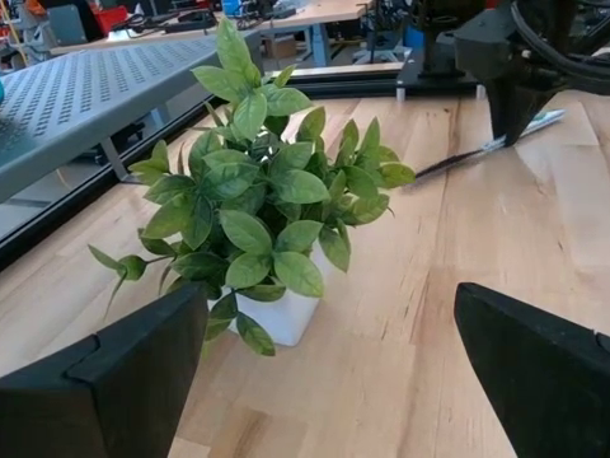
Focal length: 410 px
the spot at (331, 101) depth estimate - 635 mm
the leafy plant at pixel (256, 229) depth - 176 mm
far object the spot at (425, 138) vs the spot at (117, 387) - The spot at (425, 138)
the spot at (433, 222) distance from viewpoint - 346 mm
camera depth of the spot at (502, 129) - 424 mm
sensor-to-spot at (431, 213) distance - 357 mm
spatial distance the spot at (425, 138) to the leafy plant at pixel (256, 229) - 360 mm
